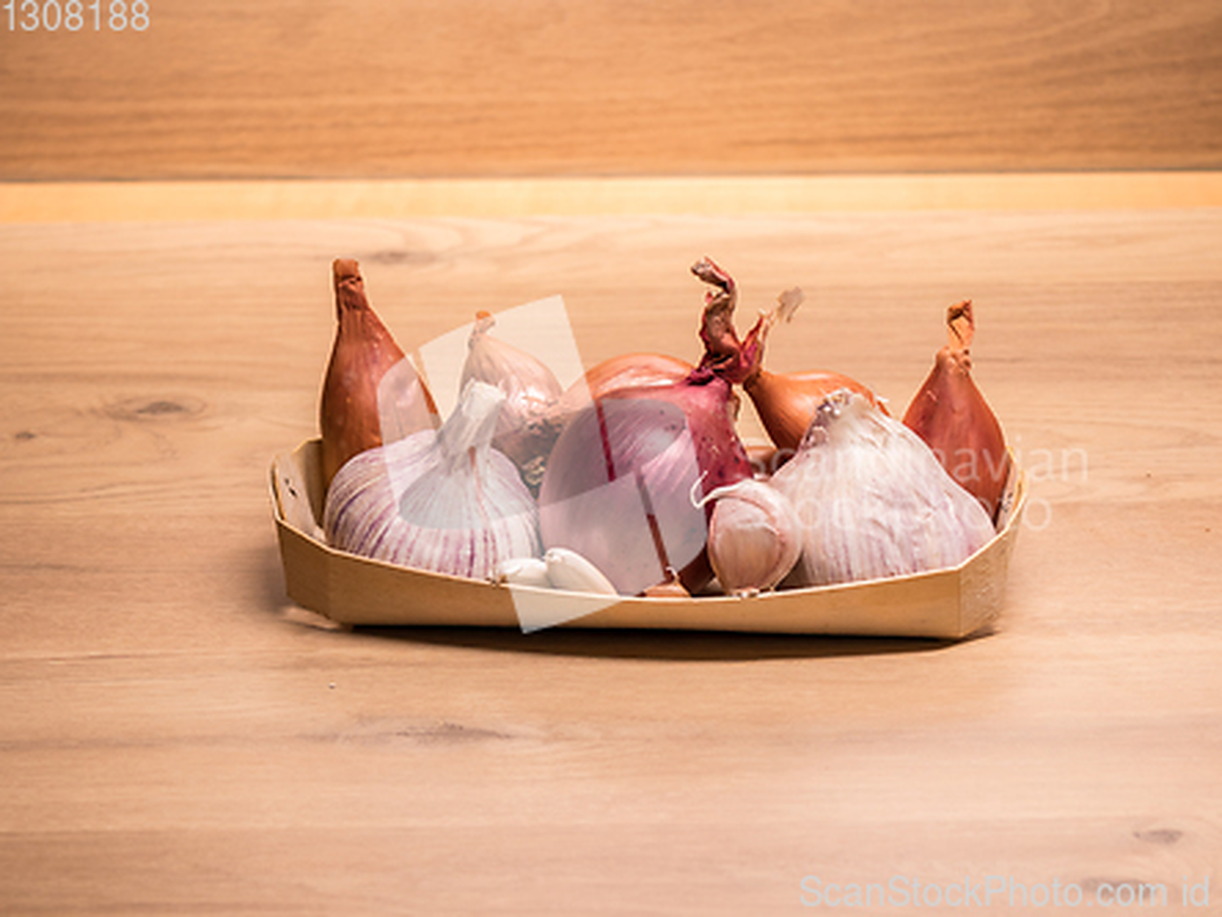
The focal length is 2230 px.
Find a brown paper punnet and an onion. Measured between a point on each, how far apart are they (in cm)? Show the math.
Brown paper punnet: at (719, 612), depth ≈ 62.3 cm
Onion: at (650, 466), depth ≈ 61.9 cm
Difference in the image plane ≈ 4.5 cm
Depth difference = 62.3 − 61.9 = 0.4 cm
Straight-line distance = √(difference in the image plane² + depth difference²) = √(4.5² + 0.4²) = 4.5 cm
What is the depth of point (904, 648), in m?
0.64
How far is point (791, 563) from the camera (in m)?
0.62
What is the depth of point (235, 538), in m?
0.73
